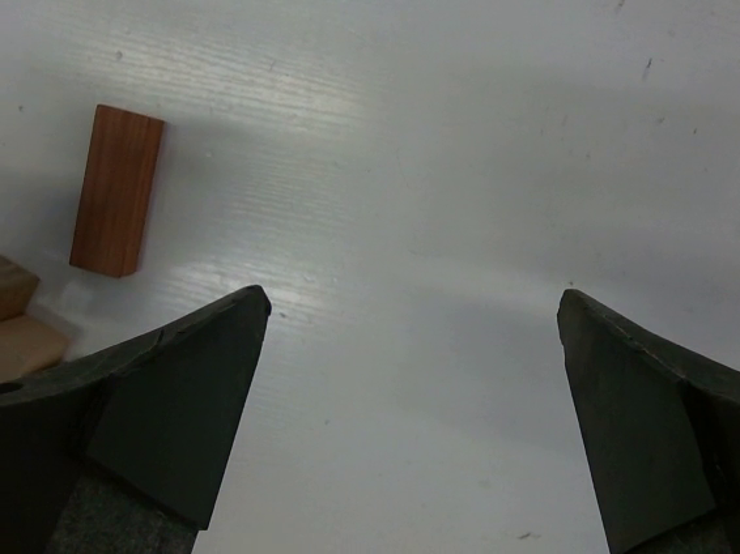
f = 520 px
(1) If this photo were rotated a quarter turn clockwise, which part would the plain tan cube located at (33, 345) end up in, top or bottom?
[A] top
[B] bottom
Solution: A
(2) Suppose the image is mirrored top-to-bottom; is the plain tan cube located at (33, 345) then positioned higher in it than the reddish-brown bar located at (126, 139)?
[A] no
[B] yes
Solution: B
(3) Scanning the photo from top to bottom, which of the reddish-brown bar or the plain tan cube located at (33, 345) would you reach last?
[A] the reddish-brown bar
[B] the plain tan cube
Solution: B
